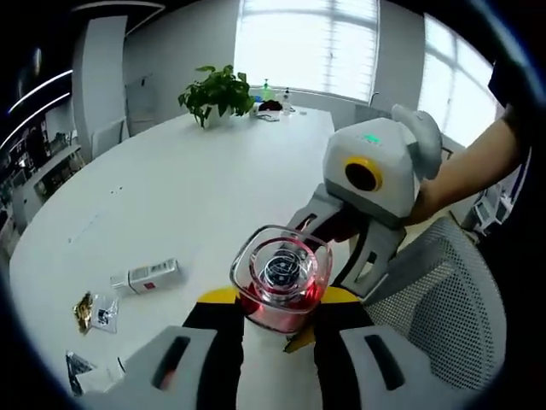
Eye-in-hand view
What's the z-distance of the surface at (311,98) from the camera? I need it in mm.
around 1907 millimetres

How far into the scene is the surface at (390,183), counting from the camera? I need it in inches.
around 3.6 inches

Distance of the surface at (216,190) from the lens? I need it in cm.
around 39.3 centimetres

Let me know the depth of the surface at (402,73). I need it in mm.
around 1369 millimetres

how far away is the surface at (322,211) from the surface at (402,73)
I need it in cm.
around 252.8 centimetres

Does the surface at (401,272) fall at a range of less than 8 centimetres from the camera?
nope

